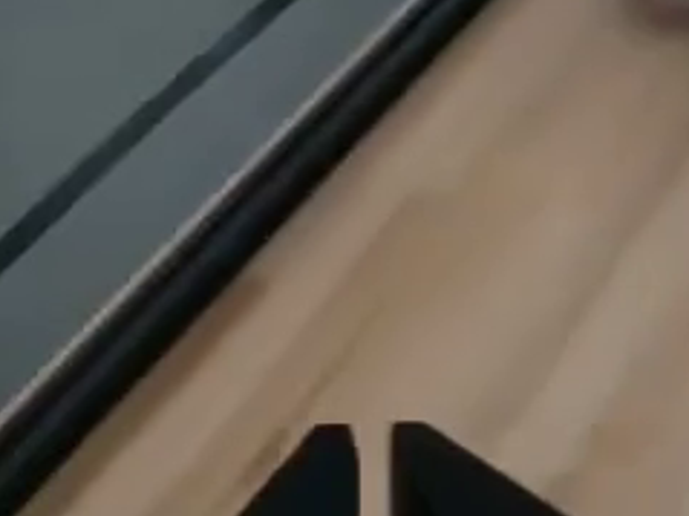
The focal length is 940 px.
Estimate the camera's range to the spot at pixel (171, 263).
A) 38 centimeters B) 76 centimeters
A)
For my depth test, please say which of the spot at pixel (50, 56) and the spot at pixel (468, 122) is the farther object.
A) the spot at pixel (50, 56) B) the spot at pixel (468, 122)
A)
Tell me if the spot at pixel (36, 165) is farther away than the spot at pixel (249, 223).
A) Yes B) No
A)
Tell which is farther away: the spot at pixel (165, 272) or the spot at pixel (436, 70).
A) the spot at pixel (436, 70) B) the spot at pixel (165, 272)
A)
